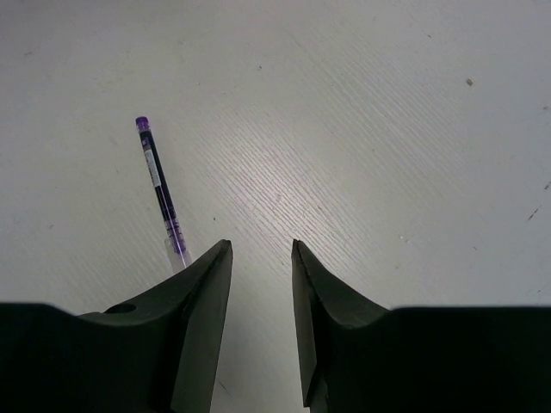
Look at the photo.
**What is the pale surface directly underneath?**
A pen-like object is lying on top of the pale surface.

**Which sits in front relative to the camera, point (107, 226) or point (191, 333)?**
point (191, 333)

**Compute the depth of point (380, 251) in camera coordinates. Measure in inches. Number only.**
10.4

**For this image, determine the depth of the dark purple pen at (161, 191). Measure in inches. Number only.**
10.0

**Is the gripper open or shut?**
The gripper is open, with a gap between its two fingers.

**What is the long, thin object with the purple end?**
It looks like a pen or marker.

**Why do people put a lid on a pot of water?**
To make it boil faster.

